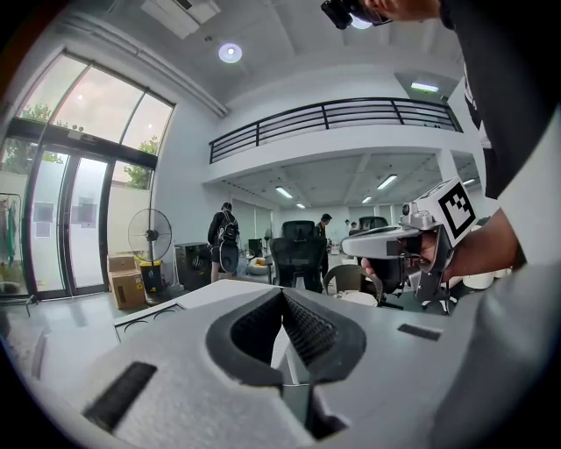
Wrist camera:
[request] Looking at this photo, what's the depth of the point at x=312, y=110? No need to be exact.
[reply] The point at x=312, y=110 sits about 2.4 meters away.
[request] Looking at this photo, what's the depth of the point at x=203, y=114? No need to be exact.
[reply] The point at x=203, y=114 sits about 3.1 meters away.
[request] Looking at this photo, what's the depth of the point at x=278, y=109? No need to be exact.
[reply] The point at x=278, y=109 sits about 2.7 meters away.
